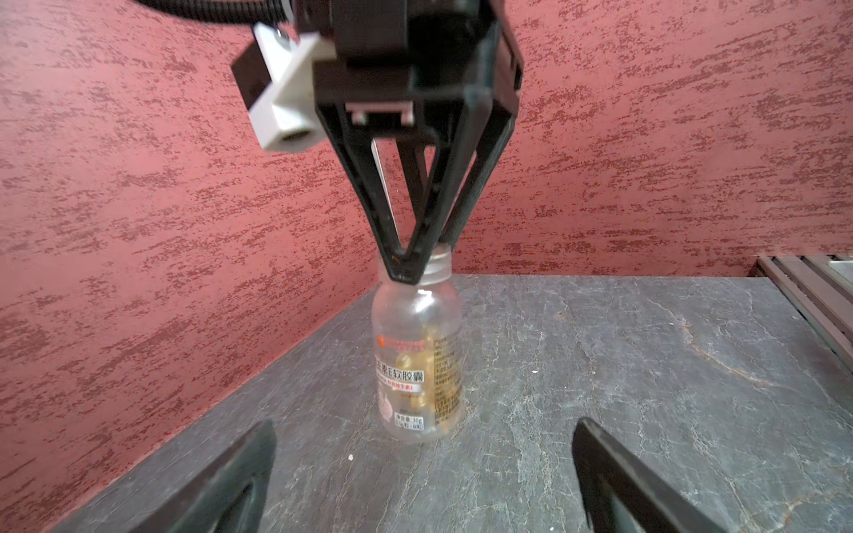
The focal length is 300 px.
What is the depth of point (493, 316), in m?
0.51
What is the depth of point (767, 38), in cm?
39.9
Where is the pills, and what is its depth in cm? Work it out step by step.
Pixel: (427, 343)
Edge pixels: (374, 347), (459, 341)
Apparent size = sqrt((459 - 374)^2 + (347 - 341)^2) = 85 px
Real size: about 4.5 cm
Depth = focal length * real size / apparent size = 300 * 4.5 / 85 = 15.9 cm
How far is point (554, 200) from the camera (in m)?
0.61
